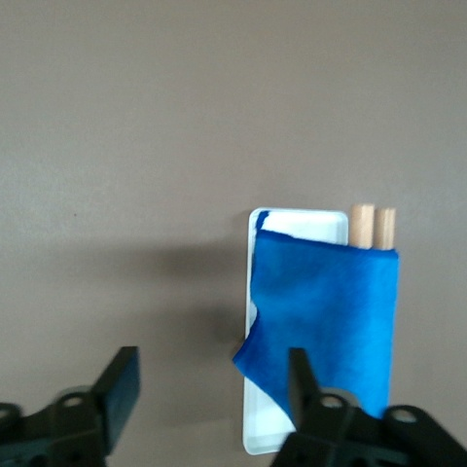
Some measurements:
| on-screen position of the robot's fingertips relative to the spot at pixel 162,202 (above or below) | below |
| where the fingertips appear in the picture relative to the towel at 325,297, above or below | below |
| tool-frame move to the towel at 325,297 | 74mm right, 10mm up, 106mm forward |
